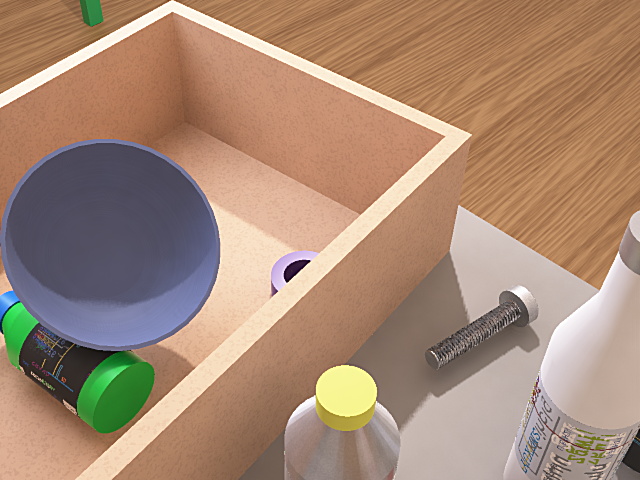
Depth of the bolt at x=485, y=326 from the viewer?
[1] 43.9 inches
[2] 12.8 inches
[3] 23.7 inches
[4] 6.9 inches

[3] 23.7 inches

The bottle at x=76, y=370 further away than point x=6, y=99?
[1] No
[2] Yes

[1] No

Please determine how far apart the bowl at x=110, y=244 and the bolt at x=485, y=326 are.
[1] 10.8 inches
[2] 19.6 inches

[1] 10.8 inches

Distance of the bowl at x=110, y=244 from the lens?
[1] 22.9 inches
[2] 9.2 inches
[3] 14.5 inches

[1] 22.9 inches

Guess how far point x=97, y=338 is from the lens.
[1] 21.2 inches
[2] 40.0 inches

[1] 21.2 inches

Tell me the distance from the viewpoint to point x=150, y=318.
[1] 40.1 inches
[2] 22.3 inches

[2] 22.3 inches

